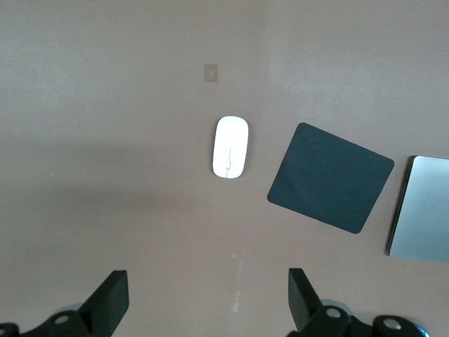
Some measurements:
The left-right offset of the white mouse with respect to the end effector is 2cm right.
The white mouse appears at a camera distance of 48cm.
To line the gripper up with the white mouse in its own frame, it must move 10cm up.
